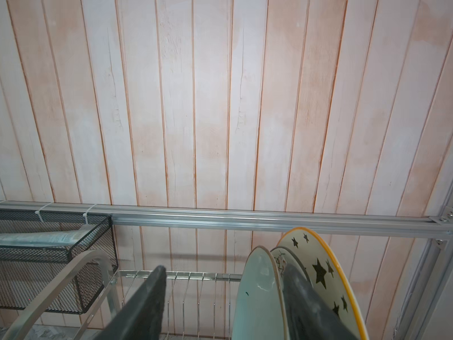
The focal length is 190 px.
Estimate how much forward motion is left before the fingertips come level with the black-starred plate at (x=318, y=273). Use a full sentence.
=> Only counting the approach direction, the black-starred plate at (x=318, y=273) is forward of the fingertip plane by 7.0 centimeters.
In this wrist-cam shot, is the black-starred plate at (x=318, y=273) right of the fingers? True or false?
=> True.
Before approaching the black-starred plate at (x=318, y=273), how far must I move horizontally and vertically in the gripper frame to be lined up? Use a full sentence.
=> The in-plane displacement from the gripper axis to the black-starred plate at (x=318, y=273) amounts to 9.6 centimeters to the right and 9.4 centimeters down.
